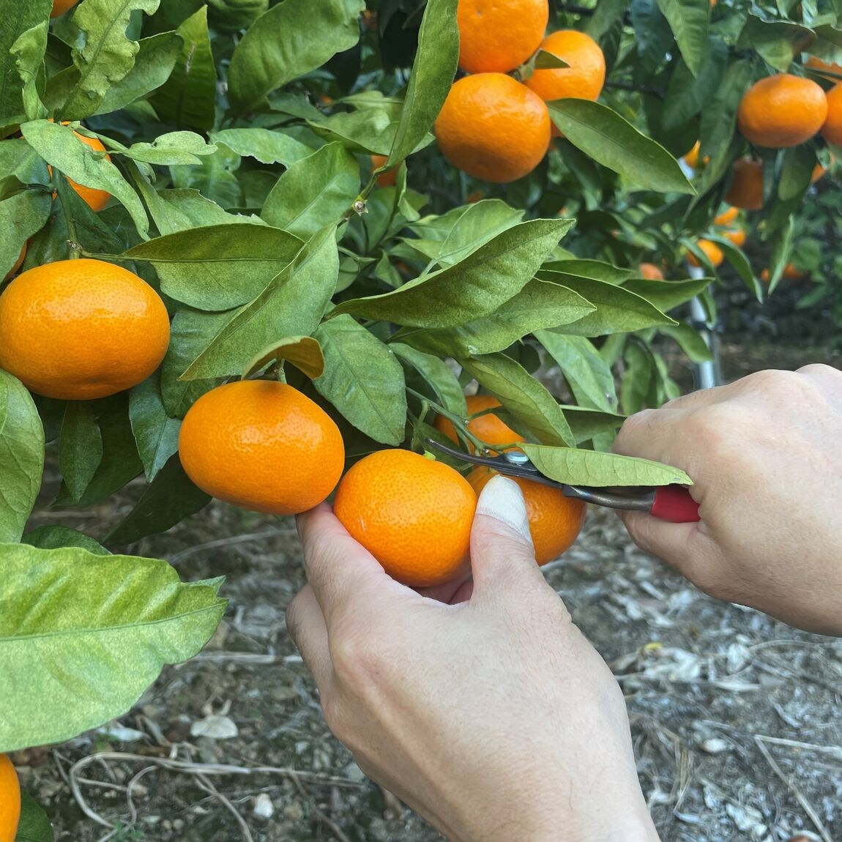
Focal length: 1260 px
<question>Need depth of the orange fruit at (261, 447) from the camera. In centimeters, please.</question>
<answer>The orange fruit at (261, 447) sits about 43.1 centimeters away.</answer>
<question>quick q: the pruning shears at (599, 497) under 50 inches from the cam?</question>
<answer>yes</answer>
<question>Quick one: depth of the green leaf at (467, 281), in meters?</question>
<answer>Maybe 0.436 meters.</answer>
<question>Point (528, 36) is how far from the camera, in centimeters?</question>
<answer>About 58.7 centimeters from the camera.</answer>
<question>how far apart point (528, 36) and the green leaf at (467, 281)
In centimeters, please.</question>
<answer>approx 20.3 centimeters</answer>
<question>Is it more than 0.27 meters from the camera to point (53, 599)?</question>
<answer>yes</answer>
